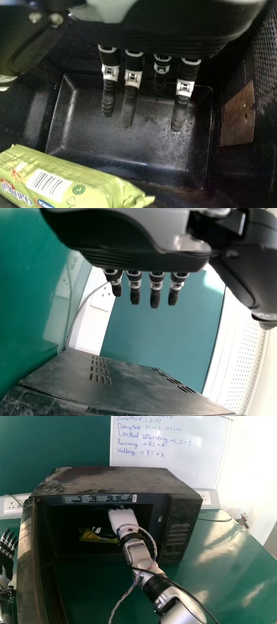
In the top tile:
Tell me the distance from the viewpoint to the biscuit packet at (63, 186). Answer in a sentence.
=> The distance between the lens and the biscuit packet at (63, 186) is 4.4in.
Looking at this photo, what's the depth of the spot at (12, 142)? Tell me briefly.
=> The camera depth at the spot at (12, 142) is 10.4in.
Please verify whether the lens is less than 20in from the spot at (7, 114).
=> yes
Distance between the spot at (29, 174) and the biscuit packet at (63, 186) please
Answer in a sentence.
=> In the real scene, the spot at (29, 174) and the biscuit packet at (63, 186) are separated by 1.2in, point to point.
